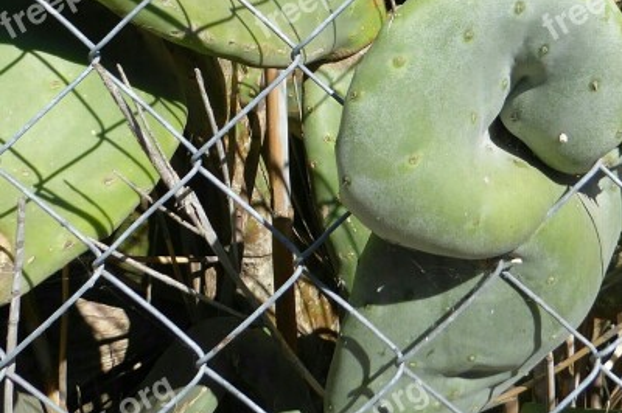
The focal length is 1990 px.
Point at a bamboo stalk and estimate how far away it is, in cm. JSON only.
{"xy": [280, 201], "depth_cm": 89.7}
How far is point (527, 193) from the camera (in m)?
0.683
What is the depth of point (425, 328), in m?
0.712
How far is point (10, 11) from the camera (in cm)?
79.2
